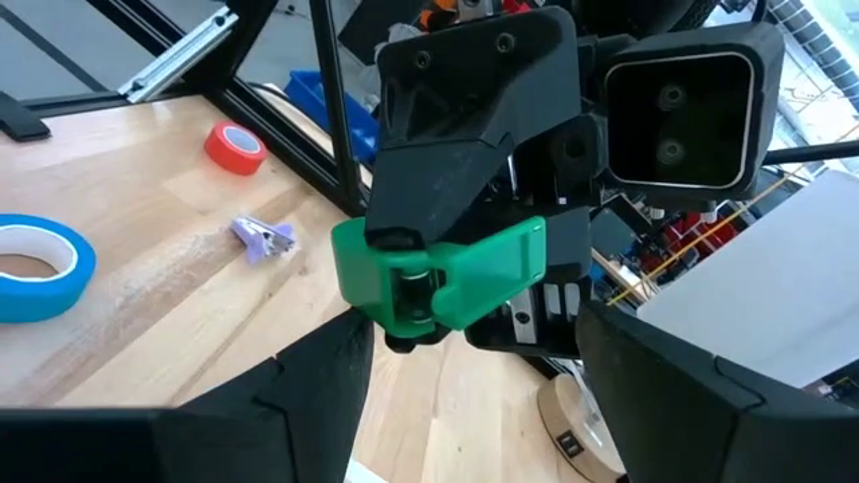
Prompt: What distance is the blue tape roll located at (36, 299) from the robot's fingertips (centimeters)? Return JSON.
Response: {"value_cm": 26.3}

